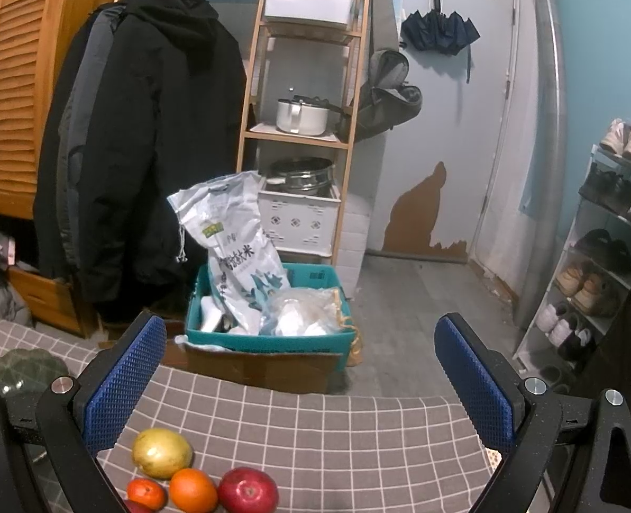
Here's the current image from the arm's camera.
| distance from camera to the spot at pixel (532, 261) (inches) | 49.8 |
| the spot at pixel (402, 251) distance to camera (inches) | 72.6 |
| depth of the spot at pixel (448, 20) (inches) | 44.8 |
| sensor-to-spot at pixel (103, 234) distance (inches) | 23.6 |
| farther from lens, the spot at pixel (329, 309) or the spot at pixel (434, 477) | spot at pixel (329, 309) |
